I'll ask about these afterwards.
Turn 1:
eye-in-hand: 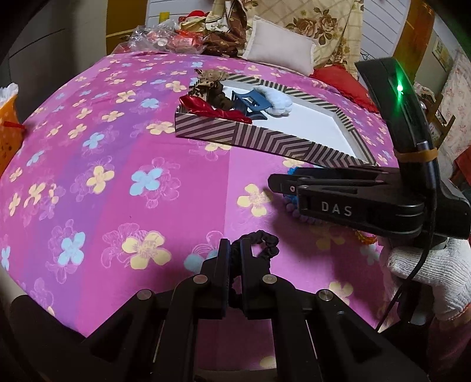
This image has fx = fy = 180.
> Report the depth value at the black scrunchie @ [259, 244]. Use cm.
16cm
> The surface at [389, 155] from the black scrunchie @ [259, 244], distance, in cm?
51cm
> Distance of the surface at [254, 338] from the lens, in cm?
11cm
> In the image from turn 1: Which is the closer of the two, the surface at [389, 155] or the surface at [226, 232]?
the surface at [226, 232]
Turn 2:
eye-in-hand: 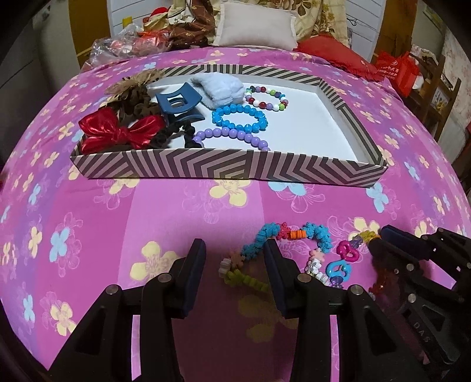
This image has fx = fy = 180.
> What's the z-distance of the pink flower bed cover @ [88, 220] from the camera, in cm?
13cm
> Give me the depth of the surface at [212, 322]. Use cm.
10cm
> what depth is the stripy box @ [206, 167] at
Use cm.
14cm
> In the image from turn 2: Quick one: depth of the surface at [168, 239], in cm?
13cm
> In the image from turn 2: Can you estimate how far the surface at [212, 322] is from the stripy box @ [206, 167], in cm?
12cm
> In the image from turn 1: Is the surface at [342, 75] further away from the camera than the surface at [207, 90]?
yep
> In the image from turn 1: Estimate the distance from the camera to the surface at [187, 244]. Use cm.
15cm
